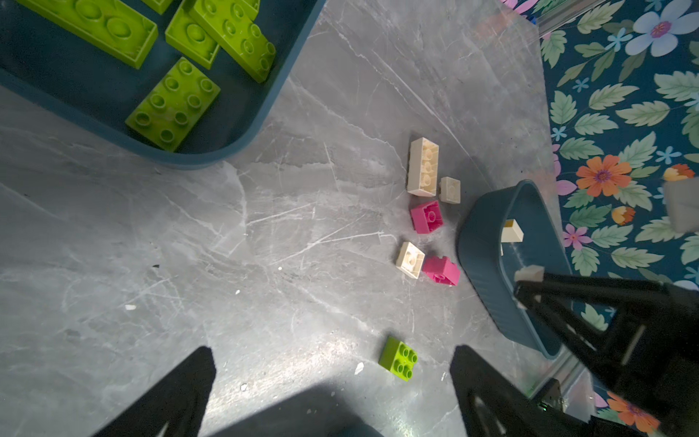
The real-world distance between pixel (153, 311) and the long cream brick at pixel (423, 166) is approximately 29.8 cm.
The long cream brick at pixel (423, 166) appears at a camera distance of 30.5 cm.
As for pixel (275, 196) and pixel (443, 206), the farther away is pixel (443, 206).
